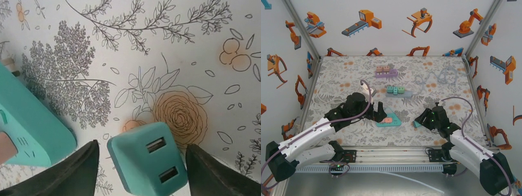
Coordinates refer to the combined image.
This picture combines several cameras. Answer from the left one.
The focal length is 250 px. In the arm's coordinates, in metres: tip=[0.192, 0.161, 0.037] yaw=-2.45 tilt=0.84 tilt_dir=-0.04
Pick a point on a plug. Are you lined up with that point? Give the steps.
Plug: at (147, 159)
Spot straight below the gripper: (142, 148)
Gap right in the picture ≈ 0.011 m
Gap up in the picture ≈ 0.000 m
Picture right, in the arm's axes = (cos(yaw), sin(yaw)) = (cos(-2.45), sin(-2.45)) = (-0.770, -0.638)
Picture up, in the arm's axes = (-sin(yaw), cos(yaw)) = (0.638, -0.770)
Move = gap right × picture right + gap up × picture up = 0.011 × (-0.770, -0.638) + 0.000 × (0.638, -0.770) = (-0.008, -0.007) m
Target = tip + move = (0.192, 0.161) + (-0.008, -0.007) = (0.184, 0.154) m
Length of the move = √((-0.008)² + (-0.007)²) = 0.011 m
Lined up (within 0.02 m)? 0.011 < 0.02, so yes
